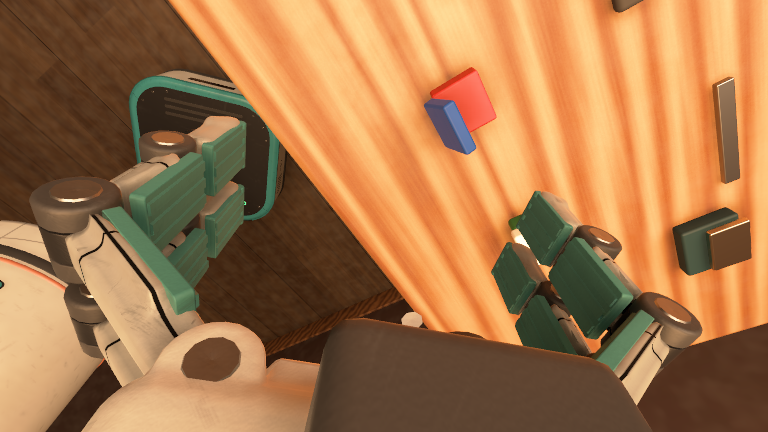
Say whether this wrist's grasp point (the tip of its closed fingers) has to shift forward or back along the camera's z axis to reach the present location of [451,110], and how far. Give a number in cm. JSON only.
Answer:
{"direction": "forward", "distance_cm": 17.7}

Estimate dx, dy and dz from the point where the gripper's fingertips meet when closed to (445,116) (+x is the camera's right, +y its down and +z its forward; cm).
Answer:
(6.0, -9.3, 18.2)

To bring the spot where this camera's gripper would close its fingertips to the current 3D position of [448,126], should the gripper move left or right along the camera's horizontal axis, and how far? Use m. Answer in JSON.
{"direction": "right", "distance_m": 0.065}

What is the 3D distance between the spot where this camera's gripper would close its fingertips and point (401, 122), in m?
0.284

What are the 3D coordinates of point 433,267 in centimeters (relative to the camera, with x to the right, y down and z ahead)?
(7.8, 8.1, 53.2)

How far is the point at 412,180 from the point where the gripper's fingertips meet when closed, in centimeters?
30.8

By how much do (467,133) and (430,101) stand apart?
2.21 inches

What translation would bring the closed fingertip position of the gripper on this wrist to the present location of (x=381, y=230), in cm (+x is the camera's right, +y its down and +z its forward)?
(-0.4, 2.6, 34.6)

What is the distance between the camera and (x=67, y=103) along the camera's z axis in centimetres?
124.2

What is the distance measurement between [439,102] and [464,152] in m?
0.057

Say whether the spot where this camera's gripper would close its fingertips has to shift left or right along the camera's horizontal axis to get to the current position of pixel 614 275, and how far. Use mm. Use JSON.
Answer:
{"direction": "right", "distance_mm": 68}

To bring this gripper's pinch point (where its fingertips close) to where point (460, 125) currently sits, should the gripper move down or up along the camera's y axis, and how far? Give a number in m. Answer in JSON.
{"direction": "up", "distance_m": 0.085}

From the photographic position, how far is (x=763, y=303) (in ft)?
1.855

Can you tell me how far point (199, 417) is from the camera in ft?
0.135

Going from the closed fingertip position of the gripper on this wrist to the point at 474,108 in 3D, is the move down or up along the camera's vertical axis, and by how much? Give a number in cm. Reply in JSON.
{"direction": "up", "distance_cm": 11.5}

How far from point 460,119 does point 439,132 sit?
0.047 metres

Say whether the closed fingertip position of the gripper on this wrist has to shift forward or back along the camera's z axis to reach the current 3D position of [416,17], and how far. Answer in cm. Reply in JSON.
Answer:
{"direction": "forward", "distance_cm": 20.4}

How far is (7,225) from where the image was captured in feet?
1.724

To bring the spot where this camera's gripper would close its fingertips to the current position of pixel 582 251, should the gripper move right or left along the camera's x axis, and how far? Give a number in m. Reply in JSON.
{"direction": "right", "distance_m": 0.065}

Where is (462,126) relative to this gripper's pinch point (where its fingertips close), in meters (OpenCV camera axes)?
(0.078, -0.084, 0.186)
